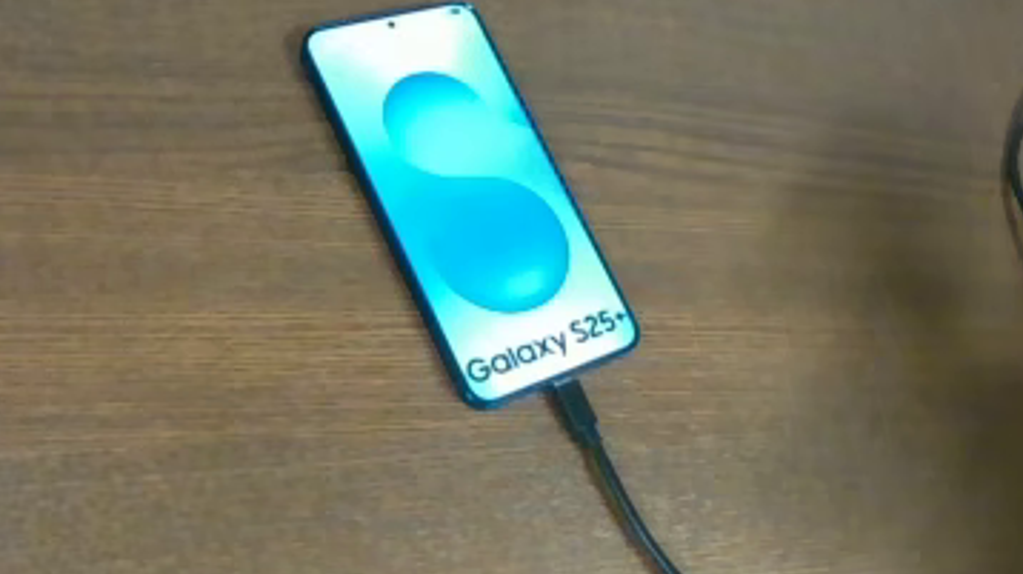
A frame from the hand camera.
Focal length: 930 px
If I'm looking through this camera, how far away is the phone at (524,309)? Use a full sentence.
The phone at (524,309) is at a depth of 33.4 centimeters.
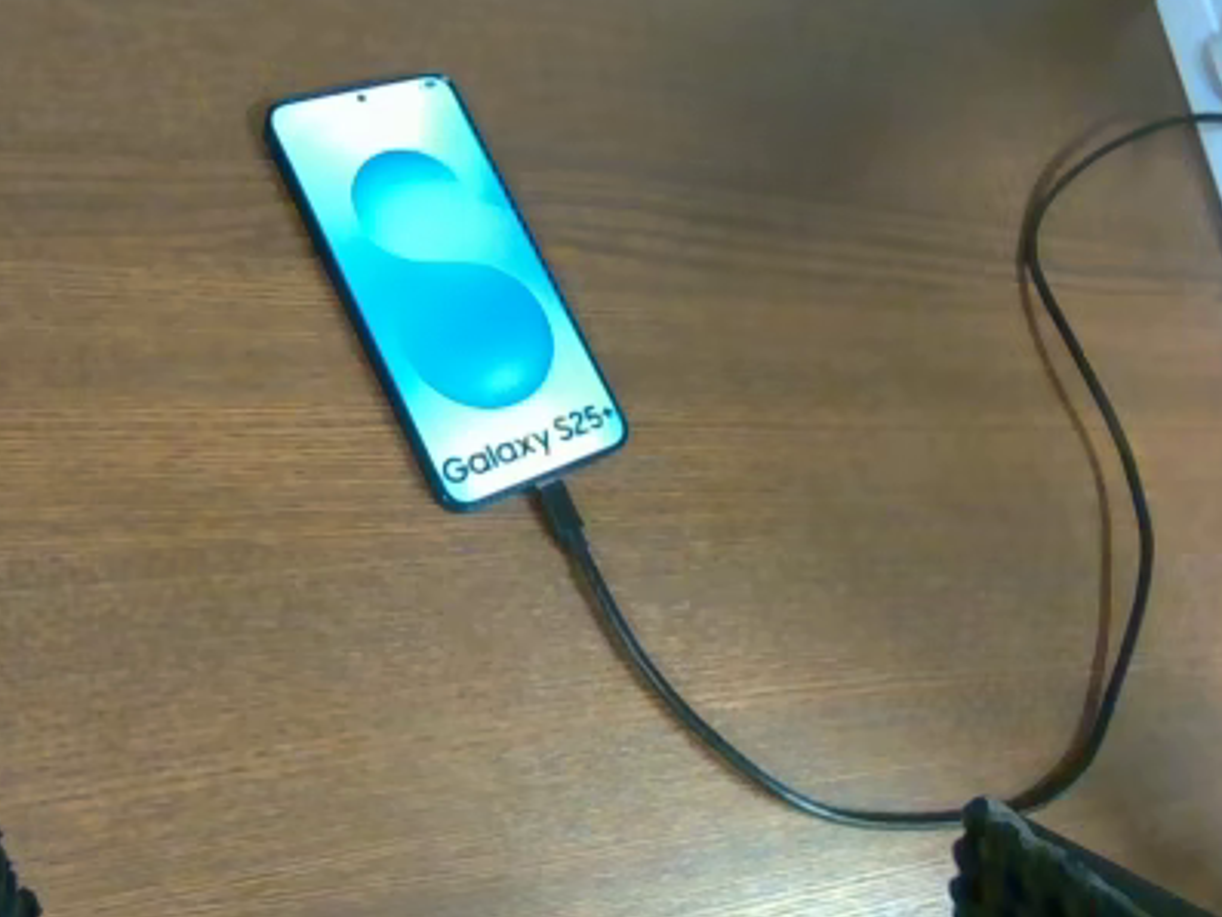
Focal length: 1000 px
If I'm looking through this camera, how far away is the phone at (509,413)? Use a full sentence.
The phone at (509,413) is at a depth of 33.4 centimeters.
